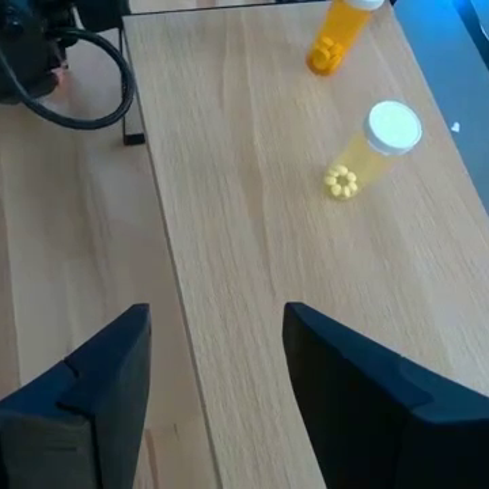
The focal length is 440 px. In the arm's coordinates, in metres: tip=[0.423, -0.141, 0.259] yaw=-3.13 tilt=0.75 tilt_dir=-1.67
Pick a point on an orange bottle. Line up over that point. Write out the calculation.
Orange bottle: at (336, 33)
Going straight down, the gripper lands at: (162, 394)
Offset right in the picture ≈ 0.089 m
Offset up in the picture ≈ 0.195 m
Picture right, in the arm's axes = (cos(yaw), sin(yaw)) = (cos(-3.13), sin(-3.13)) = (-1.000, -0.012)
Picture up, in the arm's axes = (-sin(yaw), cos(yaw)) = (0.012, -1.000)
Move = offset right * picture right + offset up * picture up = 0.089 * (-1.000, -0.012) + 0.195 * (0.012, -1.000) = (-0.087, -0.196) m
Target = tip + move = (0.423, -0.141) + (-0.087, -0.196) = (0.336, -0.337) m
Distance to move = sqrt((-0.087)^2 + (-0.196)^2) = 0.214 m
Lined up before moving (within 0.02 m)? 0.214 >= 0.02, so no
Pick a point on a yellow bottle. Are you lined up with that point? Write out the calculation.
Yellow bottle: at (371, 147)
Going straight down, the gripper lands at: (162, 394)
Offset right in the picture ≈ 0.086 m
Offset up in the picture ≈ 0.100 m
Picture right, in the arm's axes = (cos(yaw), sin(yaw)) = (cos(-3.13), sin(-3.13)) = (-1.000, -0.012)
Picture up, in the arm's axes = (-sin(yaw), cos(yaw)) = (0.012, -1.000)
Move = offset right * picture right + offset up * picture up = 0.086 * (-1.000, -0.012) + 0.100 * (0.012, -1.000) = (-0.085, -0.101) m
Target = tip + move = (0.423, -0.141) + (-0.085, -0.101) = (0.338, -0.242) m
Distance to move = sqrt((-0.085)^2 + (-0.101)^2) = 0.132 m
Lined up (within 0.02 m)? 0.132 >= 0.02, so no
